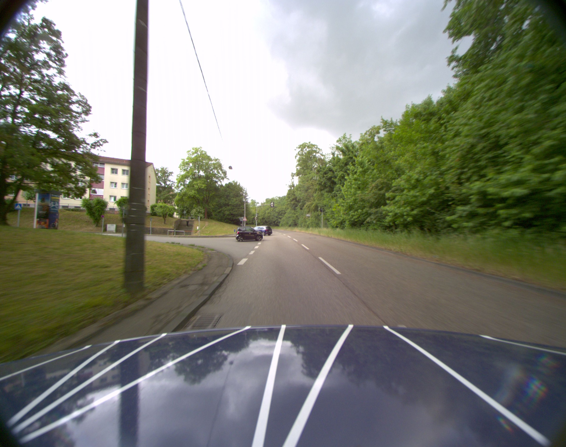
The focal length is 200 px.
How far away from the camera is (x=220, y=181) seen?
208ft

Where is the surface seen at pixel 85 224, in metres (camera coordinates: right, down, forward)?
(-32.37, -0.22, 32.33)

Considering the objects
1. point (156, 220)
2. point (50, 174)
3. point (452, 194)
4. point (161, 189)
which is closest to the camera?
point (452, 194)

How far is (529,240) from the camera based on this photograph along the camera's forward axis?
5136 millimetres

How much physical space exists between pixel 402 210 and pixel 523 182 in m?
5.44

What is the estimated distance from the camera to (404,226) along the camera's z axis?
10.2 metres

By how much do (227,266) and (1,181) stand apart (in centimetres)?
1628

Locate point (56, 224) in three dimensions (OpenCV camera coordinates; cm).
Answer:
(-2080, -9, 1816)

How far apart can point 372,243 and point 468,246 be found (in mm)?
4836

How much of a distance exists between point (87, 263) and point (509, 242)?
11.5 m

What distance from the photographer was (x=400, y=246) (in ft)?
30.0

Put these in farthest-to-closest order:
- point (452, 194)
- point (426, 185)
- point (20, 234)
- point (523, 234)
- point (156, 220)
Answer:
point (156, 220) → point (20, 234) → point (426, 185) → point (452, 194) → point (523, 234)

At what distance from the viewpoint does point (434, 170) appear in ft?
29.3

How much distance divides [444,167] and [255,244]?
46.0 ft

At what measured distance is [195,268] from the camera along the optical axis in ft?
23.5

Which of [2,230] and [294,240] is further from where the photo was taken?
[294,240]

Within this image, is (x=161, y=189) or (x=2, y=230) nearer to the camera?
(x=2, y=230)

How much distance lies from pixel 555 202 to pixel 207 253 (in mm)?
13070

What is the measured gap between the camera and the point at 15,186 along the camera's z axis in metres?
12.0

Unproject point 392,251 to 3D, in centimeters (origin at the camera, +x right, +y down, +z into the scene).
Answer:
(517, 122, 949)

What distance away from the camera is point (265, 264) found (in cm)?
853

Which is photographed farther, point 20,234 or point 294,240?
point 294,240

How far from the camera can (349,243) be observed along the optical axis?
1444 centimetres
